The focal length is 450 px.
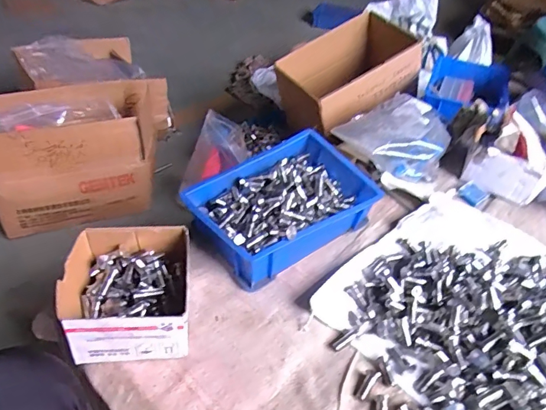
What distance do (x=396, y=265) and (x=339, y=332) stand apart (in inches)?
5.87

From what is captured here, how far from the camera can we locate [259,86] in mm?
1772

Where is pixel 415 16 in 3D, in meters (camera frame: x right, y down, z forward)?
(0.462, -0.608, 1.444)

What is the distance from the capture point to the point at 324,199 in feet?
2.291

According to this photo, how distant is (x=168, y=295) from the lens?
565mm

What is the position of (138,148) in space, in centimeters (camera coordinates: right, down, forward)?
(-33.4, -14.1, 112.0)

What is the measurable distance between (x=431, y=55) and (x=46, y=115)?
111.6cm

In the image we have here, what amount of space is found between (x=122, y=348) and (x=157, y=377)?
5.3cm

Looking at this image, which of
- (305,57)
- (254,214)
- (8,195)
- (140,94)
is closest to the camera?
(254,214)

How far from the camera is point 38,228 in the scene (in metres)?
1.121

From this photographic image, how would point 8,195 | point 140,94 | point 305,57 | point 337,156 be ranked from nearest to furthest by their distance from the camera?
point 337,156 → point 8,195 → point 305,57 → point 140,94

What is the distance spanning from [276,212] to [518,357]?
0.350m

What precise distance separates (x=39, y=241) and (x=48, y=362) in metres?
0.804

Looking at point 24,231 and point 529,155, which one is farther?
point 24,231

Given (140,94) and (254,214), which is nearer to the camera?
(254,214)

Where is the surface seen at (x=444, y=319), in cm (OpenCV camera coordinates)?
(22.2, 14.8, 57.8)

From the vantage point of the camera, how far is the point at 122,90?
4.182ft

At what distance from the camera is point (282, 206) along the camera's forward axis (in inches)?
25.07

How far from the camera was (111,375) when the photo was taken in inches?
20.52

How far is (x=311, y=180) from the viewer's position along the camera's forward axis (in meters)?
0.737

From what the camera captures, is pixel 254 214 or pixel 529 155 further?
pixel 529 155

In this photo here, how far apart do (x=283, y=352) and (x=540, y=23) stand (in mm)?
1702

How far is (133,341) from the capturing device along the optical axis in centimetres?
50.7
